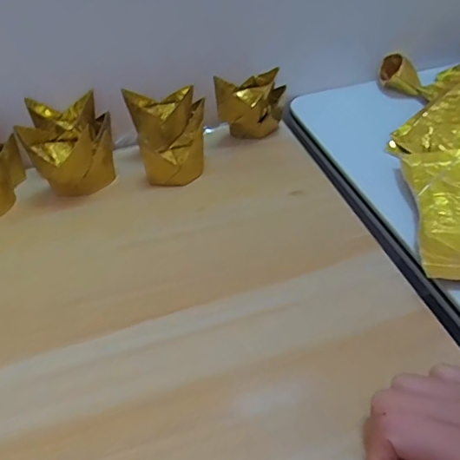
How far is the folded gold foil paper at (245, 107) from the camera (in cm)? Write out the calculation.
Edge pixels: (214, 86), (286, 87)
Actual size ~ 6.6 cm
Size in the image = sqrt((286 - 214)**2 + (87 - 86)**2) = 72 px
Focal length ~ 480 px
Depth = focal length * actual size / size in the image = 480 * 6.6 / 72 = 44.0 cm
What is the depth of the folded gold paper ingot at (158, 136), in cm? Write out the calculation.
Edge pixels: (182, 87), (182, 186)
Actual size ~ 8.5 cm
Size in the image = 186 - 87 = 99 px
Depth = focal length * actual size / size in the image = 480 * 8.5 / 99 = 41.2 cm
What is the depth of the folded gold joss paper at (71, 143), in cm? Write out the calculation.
Edge pixels: (89, 91), (89, 194)
Actual size ~ 8.7 cm
Size in the image = 194 - 91 = 103 px
Depth = focal length * actual size / size in the image = 480 * 8.7 / 103 = 40.5 cm
